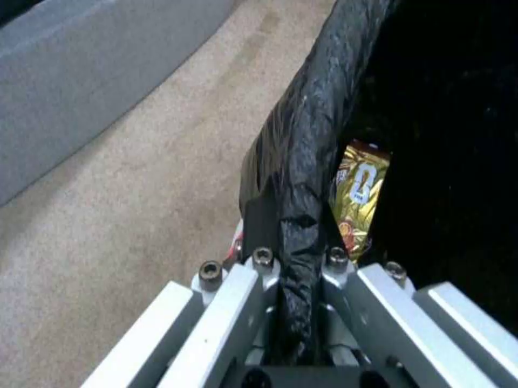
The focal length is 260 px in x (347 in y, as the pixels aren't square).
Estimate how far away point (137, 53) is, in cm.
49.8
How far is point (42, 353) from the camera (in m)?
0.348
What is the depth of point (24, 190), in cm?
44.0
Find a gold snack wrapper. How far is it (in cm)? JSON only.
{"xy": [364, 166], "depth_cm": 24.8}
